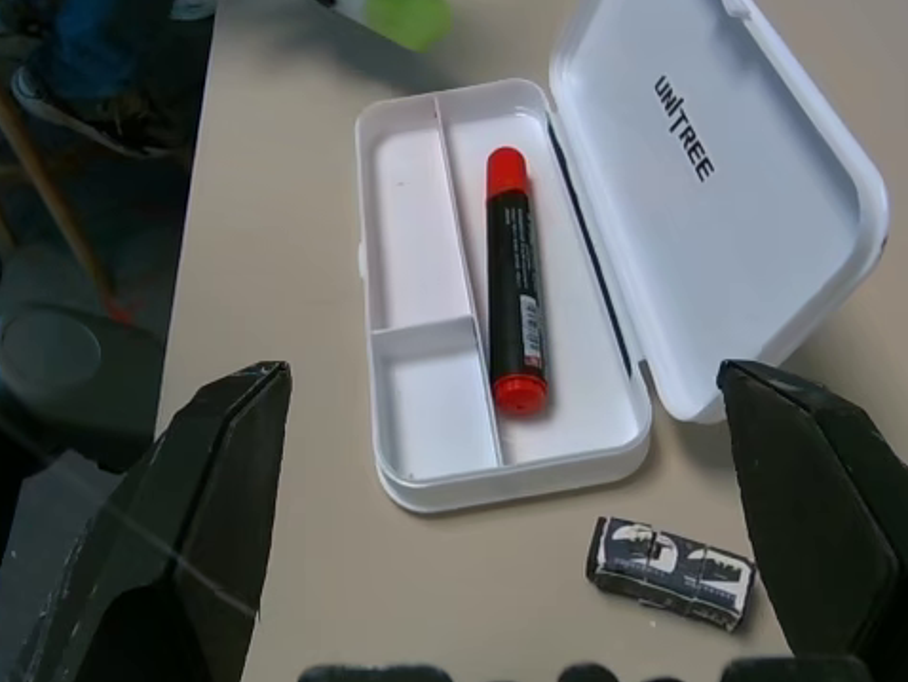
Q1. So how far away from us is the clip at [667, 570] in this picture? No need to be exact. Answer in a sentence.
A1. In this image, the depth of the clip at [667, 570] is roughly 19 cm.

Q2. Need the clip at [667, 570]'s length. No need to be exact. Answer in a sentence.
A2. The longest visible dimension of the clip at [667, 570] is 4 cm.

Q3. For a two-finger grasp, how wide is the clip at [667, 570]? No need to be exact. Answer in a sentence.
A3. The clip at [667, 570] has a width of 2 cm.

